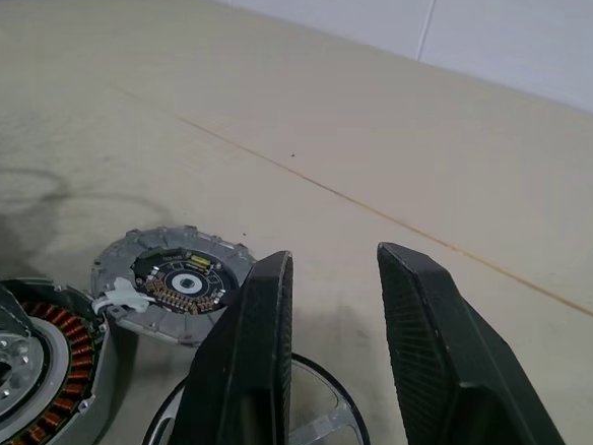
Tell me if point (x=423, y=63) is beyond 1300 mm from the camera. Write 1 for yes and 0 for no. 0
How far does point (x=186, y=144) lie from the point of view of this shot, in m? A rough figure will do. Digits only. 0.32
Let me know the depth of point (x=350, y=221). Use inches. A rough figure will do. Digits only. 10
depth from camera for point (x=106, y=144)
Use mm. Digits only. 310
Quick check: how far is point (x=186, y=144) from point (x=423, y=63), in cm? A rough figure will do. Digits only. 38
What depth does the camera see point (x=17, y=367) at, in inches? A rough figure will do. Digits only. 6
